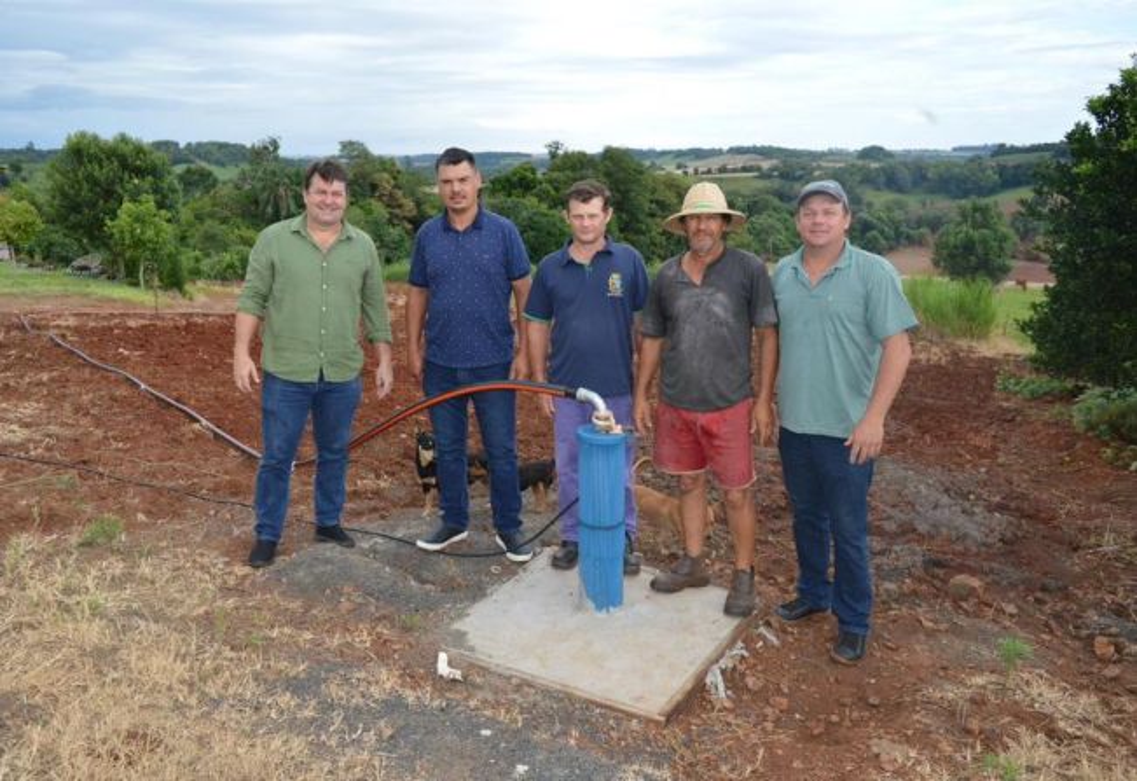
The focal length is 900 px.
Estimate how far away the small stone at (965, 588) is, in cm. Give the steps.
Edges: (946, 587), (984, 587)
Physical span ≈ 21.0 cm
Span in pixels = 984 − 946 = 38 px
Distance from the camera = focal length × physical span / span in pixels = 900 × 21.0 / 38 = 497.4 cm
